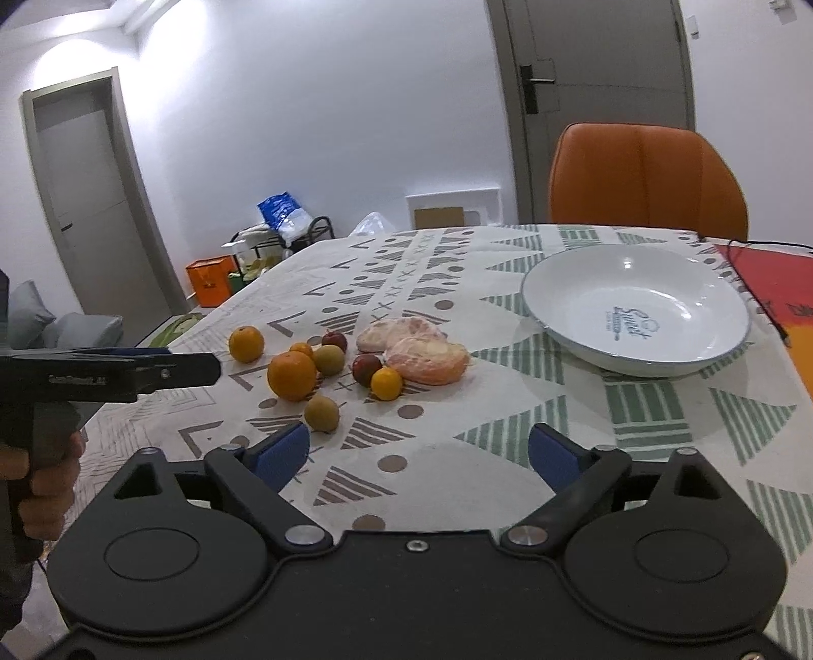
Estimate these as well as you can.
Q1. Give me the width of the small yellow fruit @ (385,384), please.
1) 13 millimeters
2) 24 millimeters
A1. 2)

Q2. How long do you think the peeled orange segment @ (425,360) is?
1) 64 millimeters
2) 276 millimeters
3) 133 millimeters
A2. 1)

